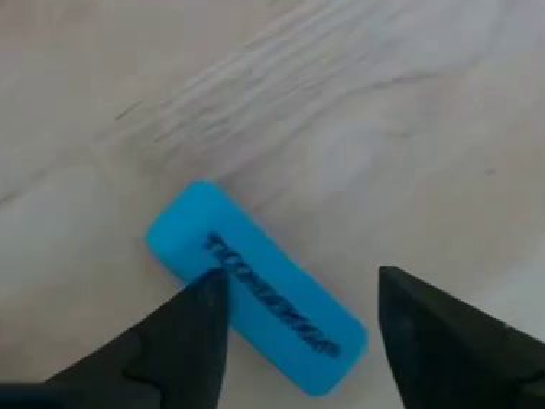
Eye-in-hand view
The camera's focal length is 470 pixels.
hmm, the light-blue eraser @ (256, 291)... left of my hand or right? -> Left.
